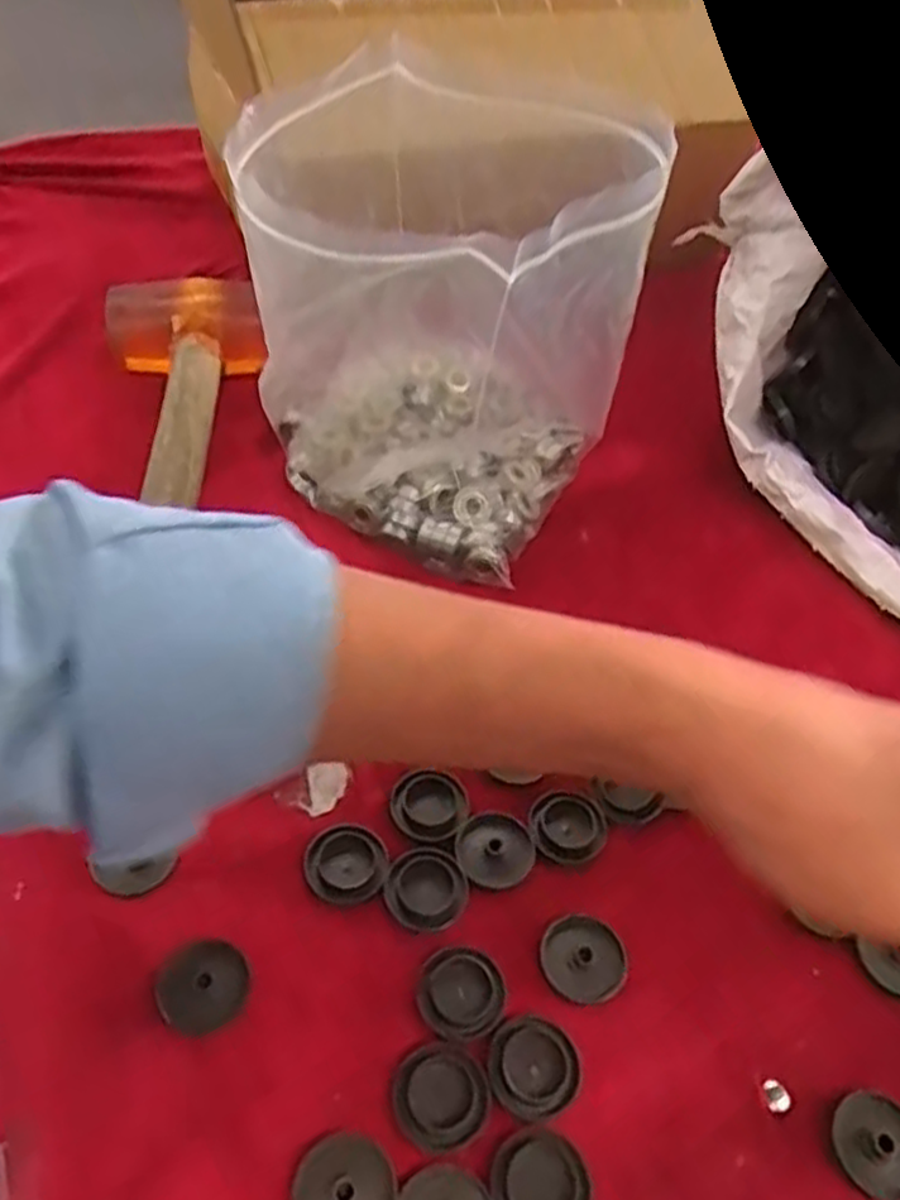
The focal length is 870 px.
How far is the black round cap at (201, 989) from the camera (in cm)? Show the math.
Opposite edges: (201, 940), (200, 1037)
True size ≈ 3.6 cm
Apparent size = √((201 - 200)² + (1037 - 940)²) = 97 px
Distance from the camera = focal length · true size / apparent size = 870 · 3.6 / 97 = 32.3 cm
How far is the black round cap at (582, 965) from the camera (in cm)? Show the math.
Opposite edges: (582, 915), (582, 1006)
True size ≈ 3.5 cm
Apparent size = 1006 - 915 = 91 px
Distance from the camera = focal length · true size / apparent size = 870 · 3.5 / 91 = 33.5 cm
